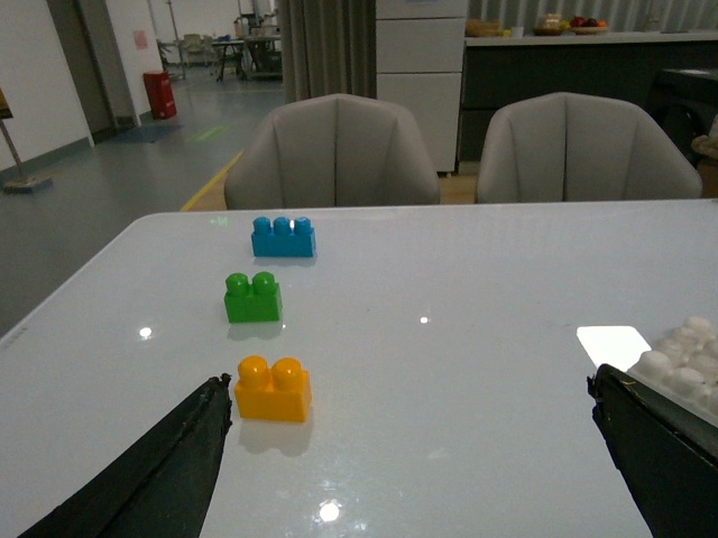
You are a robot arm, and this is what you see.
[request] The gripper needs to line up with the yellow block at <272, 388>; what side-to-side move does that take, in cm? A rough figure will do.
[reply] 9 centimeters to the left.
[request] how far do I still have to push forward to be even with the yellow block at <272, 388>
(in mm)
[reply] 217 millimeters.
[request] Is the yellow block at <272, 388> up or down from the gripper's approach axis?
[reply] Down.
